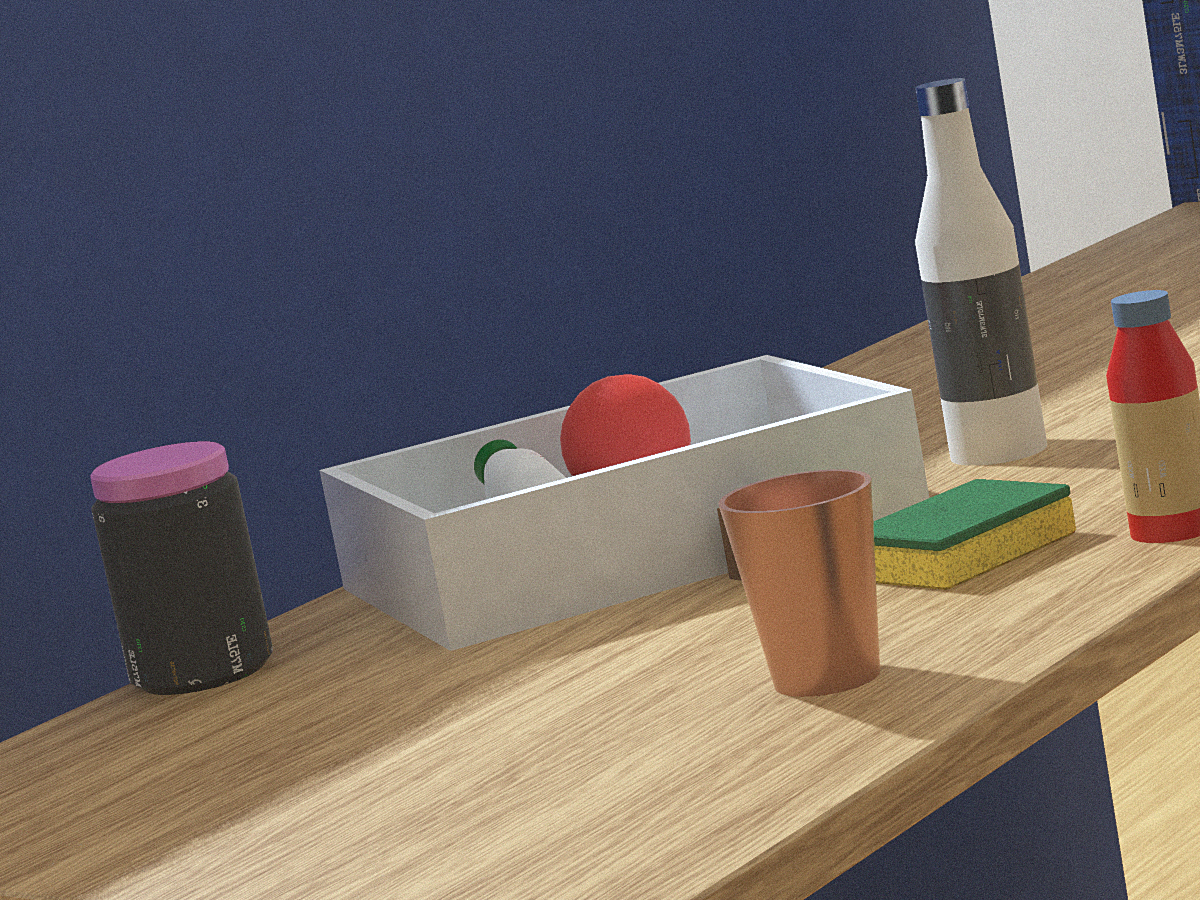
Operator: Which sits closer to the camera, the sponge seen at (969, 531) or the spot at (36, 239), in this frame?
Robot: sponge seen at (969, 531)
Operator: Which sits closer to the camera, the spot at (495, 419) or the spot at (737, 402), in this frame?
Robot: spot at (737, 402)
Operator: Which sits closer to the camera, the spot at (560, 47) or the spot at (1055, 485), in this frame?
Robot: spot at (1055, 485)
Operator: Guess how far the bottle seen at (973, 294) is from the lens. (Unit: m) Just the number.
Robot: 1.90
